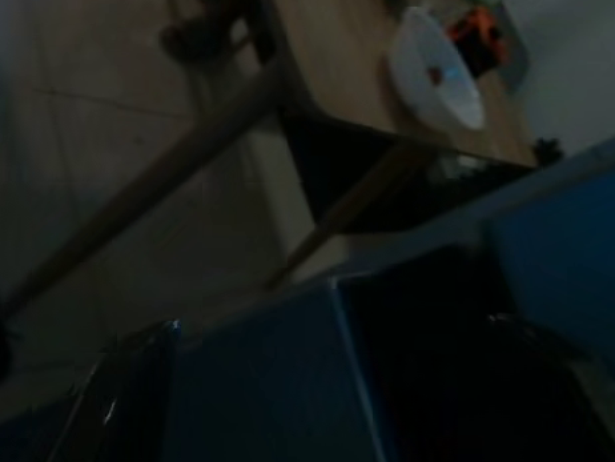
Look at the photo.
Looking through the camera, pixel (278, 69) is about 0.514 meters away.
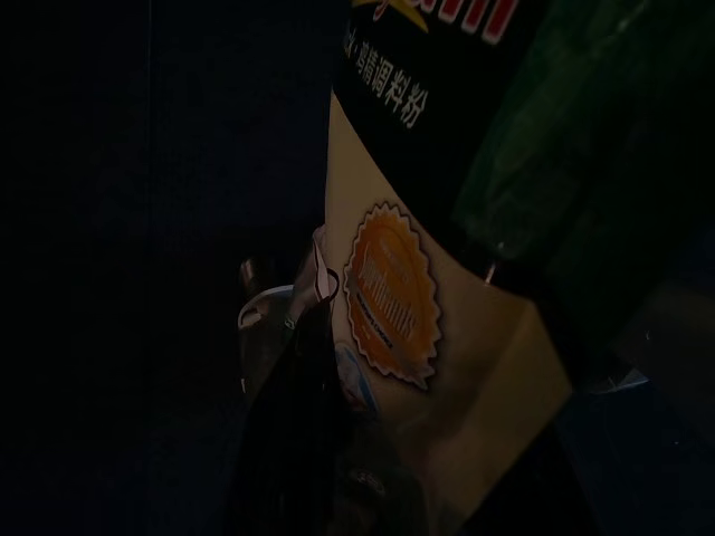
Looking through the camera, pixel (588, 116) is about 0.052 meters away.
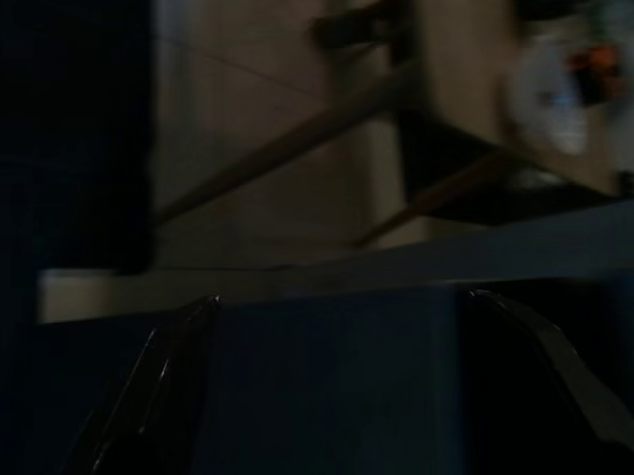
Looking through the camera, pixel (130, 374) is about 0.076 meters away.
